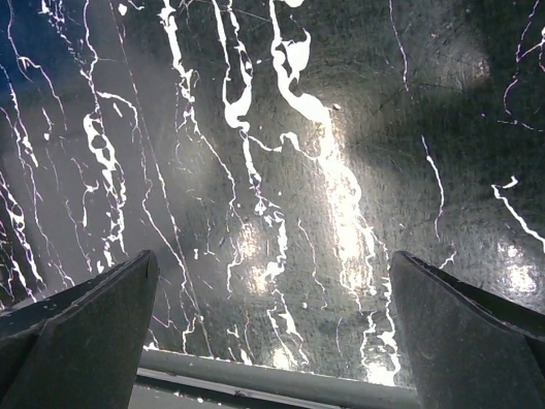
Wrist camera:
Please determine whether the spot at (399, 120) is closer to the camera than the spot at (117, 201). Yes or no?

Yes.

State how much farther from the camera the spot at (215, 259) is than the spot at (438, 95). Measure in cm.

10.0 centimetres.

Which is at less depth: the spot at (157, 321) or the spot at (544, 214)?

The spot at (544, 214).

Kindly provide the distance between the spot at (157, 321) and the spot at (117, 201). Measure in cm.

10.5 centimetres.

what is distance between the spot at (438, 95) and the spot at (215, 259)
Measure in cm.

17.6 centimetres.

